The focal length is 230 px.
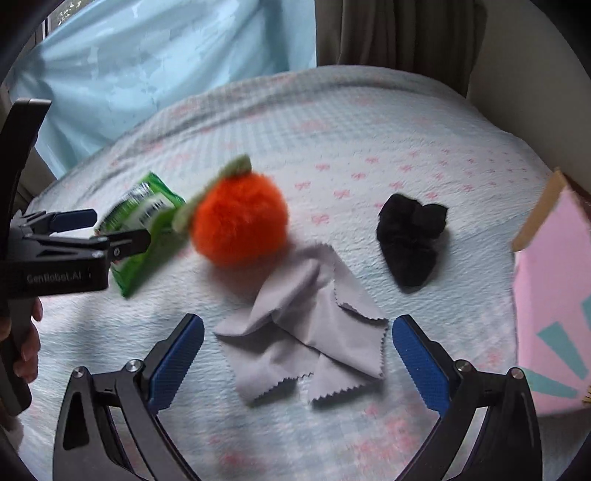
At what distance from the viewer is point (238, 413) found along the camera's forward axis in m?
0.110

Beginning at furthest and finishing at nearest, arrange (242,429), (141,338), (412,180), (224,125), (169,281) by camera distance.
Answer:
(224,125)
(412,180)
(169,281)
(141,338)
(242,429)

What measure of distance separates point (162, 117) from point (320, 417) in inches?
20.29

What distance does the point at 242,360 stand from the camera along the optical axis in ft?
0.425

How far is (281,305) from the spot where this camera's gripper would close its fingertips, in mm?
13

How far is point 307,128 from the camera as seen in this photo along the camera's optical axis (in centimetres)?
28.9

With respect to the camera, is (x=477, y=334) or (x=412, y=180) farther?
(x=412, y=180)

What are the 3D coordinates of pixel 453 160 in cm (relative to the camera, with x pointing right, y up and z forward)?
(20.8, 12.3, 22.7)

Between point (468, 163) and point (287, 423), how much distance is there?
349 millimetres

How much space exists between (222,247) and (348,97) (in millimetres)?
391

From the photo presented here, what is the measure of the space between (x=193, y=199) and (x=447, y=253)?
0.204m

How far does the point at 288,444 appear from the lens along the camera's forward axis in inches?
3.83

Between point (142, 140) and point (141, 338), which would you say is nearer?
point (141, 338)

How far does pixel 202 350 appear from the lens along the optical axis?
13.5 centimetres

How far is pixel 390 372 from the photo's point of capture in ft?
0.382

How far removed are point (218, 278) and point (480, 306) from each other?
8.16 inches

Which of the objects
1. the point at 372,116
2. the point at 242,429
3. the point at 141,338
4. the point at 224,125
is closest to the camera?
the point at 242,429

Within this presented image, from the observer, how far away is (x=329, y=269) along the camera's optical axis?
16.0cm

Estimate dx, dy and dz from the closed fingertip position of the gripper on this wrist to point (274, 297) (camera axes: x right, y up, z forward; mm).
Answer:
(-14, 10, 10)

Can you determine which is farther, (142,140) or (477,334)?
(142,140)

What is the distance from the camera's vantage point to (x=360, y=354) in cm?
12.0

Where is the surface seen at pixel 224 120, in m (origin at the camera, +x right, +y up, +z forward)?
(-0.125, 0.233, 0.335)

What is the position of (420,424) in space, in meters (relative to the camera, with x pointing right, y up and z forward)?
(0.076, -0.104, 0.093)

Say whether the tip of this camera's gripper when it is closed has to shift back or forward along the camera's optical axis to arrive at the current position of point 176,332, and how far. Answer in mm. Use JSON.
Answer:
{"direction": "back", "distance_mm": 41}

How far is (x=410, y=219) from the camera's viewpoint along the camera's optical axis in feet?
0.484

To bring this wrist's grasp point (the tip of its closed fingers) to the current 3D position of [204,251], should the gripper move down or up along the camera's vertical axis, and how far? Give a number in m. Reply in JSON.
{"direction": "up", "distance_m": 0.038}

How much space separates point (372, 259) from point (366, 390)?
94 millimetres
